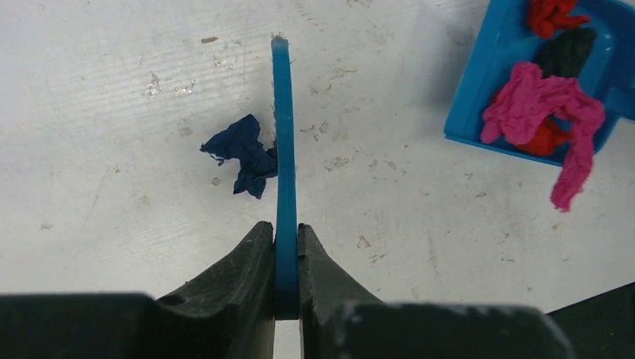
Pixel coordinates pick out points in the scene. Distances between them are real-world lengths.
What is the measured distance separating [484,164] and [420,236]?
90mm

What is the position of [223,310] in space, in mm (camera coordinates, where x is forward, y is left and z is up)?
(62, 16, -22)

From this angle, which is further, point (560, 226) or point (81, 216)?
point (560, 226)

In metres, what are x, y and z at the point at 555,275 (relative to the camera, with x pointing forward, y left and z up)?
(0.402, -0.251, -0.102)

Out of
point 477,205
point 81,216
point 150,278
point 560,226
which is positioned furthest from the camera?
point 560,226

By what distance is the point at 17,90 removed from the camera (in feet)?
0.854

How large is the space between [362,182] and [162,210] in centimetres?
17.1

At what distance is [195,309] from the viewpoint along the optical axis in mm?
64

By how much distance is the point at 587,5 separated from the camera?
266mm

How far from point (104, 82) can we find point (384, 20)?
0.224m

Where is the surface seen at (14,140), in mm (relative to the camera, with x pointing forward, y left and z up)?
(266, 226, 29)

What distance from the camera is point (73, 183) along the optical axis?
0.281 meters

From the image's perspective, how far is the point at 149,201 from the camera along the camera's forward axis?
296 millimetres

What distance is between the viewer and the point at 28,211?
27.7cm

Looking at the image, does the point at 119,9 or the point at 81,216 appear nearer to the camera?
the point at 119,9

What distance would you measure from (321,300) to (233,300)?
0.057 feet

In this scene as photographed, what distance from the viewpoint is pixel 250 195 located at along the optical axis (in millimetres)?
313

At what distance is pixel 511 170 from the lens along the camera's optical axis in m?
0.364

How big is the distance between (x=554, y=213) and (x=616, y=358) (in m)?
0.212

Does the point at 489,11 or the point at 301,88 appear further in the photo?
the point at 301,88

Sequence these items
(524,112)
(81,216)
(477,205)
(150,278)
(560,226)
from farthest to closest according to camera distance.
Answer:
(560,226)
(477,205)
(150,278)
(81,216)
(524,112)

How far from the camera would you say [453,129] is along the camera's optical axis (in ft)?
0.910

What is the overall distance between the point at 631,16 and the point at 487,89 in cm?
10.3
